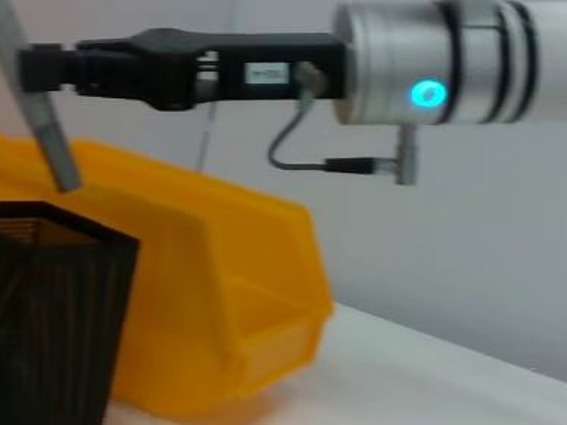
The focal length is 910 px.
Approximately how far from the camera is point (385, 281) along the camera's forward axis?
2.957 feet

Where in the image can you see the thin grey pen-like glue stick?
[11,51]

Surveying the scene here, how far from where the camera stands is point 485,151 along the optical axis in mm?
867

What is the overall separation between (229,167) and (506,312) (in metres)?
0.305

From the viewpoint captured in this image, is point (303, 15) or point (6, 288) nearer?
point (6, 288)

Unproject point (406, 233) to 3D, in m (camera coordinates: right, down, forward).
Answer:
(0.119, 0.020, 0.892)

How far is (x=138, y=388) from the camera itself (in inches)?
20.00

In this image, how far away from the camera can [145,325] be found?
49.8 cm

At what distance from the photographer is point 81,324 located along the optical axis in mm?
415

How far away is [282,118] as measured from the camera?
908 millimetres

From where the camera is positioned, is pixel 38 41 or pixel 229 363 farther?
pixel 38 41

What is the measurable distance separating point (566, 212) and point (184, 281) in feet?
1.601

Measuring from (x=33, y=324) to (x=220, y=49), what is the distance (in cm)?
14.5

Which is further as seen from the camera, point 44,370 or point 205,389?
point 205,389

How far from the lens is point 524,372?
79.9 cm

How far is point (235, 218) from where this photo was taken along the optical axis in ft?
1.991

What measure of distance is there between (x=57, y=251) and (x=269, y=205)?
22.7 centimetres

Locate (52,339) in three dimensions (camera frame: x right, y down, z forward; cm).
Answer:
(-10.3, 5.7, 40.4)
